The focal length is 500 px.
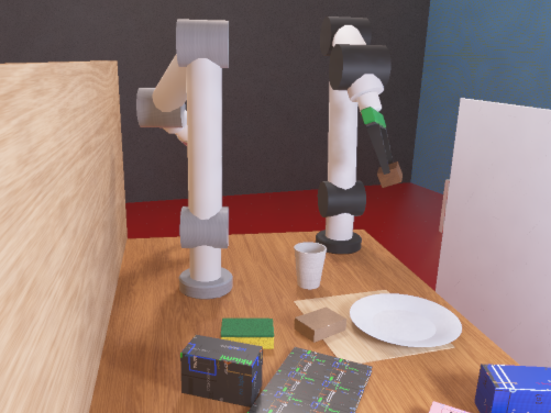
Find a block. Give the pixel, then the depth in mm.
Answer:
[392,176], 1159 mm

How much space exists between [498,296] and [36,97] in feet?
4.622

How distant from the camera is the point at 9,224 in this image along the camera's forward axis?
1.432ft

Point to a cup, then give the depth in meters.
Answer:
[309,264], 1.238 meters

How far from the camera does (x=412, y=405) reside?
844mm

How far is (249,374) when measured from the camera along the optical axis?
0.808m

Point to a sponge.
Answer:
[249,331]

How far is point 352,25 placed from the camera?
1404mm

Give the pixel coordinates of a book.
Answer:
(311, 399)

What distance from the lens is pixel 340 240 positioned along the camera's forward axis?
1.519m

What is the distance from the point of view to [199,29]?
1.060m

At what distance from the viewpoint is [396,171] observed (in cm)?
115.2

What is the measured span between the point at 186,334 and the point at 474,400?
1.833 ft

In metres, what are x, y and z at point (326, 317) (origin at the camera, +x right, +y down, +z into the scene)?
(0.107, 0.237, 1.063)

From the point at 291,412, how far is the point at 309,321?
10.39 inches

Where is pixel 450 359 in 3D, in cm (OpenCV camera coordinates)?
(34.1, 29.9, 98.1)

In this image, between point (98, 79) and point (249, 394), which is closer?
point (249, 394)

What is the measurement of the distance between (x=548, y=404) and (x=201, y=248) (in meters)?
0.750

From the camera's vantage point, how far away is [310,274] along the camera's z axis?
1.249 m

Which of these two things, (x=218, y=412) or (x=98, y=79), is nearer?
(x=218, y=412)
